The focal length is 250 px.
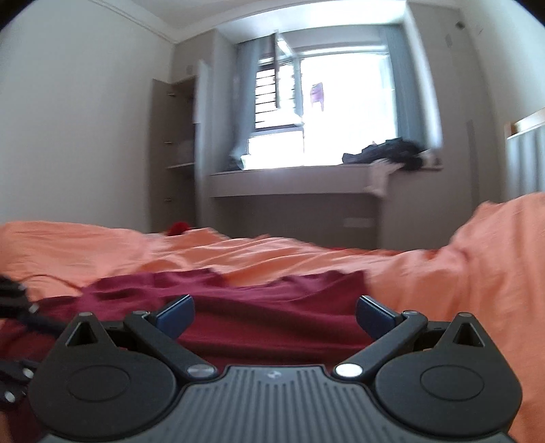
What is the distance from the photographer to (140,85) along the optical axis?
174.8cm

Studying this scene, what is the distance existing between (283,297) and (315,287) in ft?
0.193

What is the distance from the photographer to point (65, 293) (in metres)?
0.345

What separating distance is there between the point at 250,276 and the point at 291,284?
0.152 m

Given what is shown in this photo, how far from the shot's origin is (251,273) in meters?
0.538

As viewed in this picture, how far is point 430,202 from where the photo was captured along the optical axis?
5.014 feet

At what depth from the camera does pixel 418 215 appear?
1574 mm

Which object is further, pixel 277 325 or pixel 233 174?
pixel 233 174

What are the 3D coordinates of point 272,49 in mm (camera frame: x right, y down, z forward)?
(-44, -1734, 1807)

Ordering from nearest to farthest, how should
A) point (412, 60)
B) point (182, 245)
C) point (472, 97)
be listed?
point (182, 245) < point (472, 97) < point (412, 60)

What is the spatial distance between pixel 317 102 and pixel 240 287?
8.358ft

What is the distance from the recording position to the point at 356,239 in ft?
7.383

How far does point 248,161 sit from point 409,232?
5.176ft

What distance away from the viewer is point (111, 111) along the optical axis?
153.7 centimetres

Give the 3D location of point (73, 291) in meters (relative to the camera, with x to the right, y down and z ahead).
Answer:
(-0.412, 0.101, 0.380)

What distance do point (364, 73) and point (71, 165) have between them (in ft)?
9.351

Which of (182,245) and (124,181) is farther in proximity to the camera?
(124,181)

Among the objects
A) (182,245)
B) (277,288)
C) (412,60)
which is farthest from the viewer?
(412,60)

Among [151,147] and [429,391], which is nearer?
[429,391]

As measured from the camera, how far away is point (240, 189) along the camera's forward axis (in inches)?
78.97

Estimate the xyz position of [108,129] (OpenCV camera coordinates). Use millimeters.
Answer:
(-1352, -891, 1546)

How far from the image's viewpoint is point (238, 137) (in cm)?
228.0

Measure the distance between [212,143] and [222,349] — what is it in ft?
6.995
